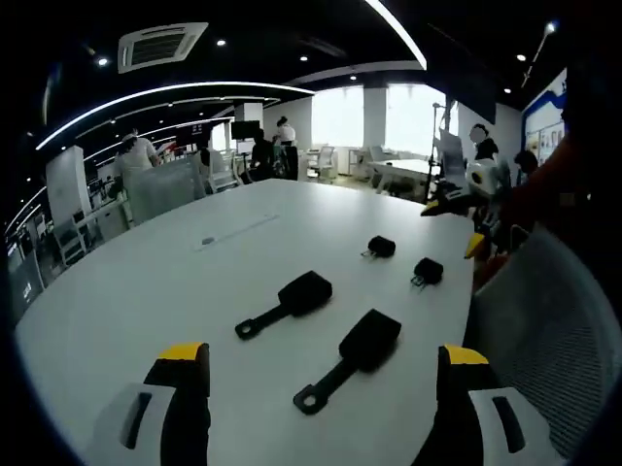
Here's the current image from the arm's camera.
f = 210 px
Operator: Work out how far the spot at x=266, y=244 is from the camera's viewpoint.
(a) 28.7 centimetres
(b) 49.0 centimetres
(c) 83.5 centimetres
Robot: b
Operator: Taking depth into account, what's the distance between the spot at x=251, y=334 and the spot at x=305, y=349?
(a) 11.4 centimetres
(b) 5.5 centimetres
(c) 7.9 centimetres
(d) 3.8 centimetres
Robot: c
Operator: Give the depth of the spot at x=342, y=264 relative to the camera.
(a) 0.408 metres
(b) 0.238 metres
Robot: a
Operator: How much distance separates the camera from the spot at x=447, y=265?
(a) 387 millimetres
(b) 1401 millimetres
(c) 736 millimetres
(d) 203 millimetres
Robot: a
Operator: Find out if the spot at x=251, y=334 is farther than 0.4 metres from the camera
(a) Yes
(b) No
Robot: b
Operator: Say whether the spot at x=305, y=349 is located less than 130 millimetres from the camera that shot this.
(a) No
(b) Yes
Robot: a
